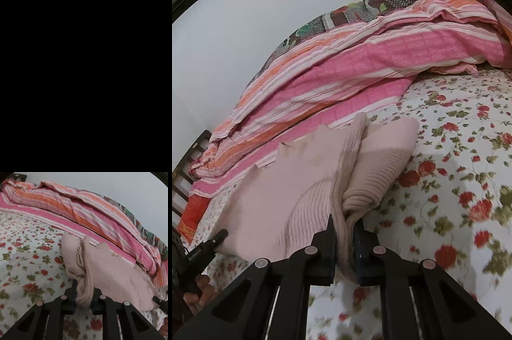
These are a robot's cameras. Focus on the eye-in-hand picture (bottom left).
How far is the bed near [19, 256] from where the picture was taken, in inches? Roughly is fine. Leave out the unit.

5

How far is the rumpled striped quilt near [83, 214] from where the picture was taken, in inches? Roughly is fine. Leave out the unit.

14

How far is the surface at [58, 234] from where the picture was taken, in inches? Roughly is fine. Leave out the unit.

10

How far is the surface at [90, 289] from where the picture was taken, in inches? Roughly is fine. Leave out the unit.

3

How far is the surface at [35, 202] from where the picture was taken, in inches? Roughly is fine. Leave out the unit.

12

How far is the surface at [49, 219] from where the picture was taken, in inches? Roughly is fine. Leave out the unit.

12

